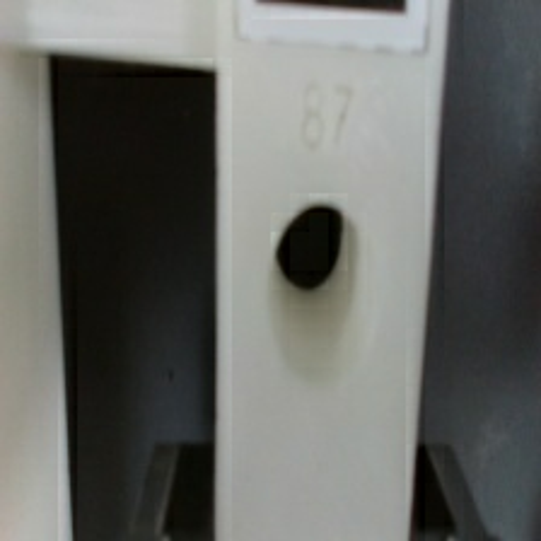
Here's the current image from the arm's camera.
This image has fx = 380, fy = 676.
The z-distance from the camera to the spot at pixel <97, 78> is eighty-one millimetres.
The estimated depth of the spot at pixel <189, 329> from the camera is eighty-eight millimetres.
In this image, the depth of the spot at pixel <143, 307> is roughly eighty-eight millimetres.
The distance separating the spot at pixel <445, 334> and the spot at pixel <189, 329> is roughly fifty-nine millimetres.
From the lens, the spot at pixel <508, 370> is about eighty-nine millimetres away.
The range from the camera to the spot at pixel <445, 334> is eighty-eight millimetres.
The depth of the spot at pixel <95, 92> is eighty-two millimetres.
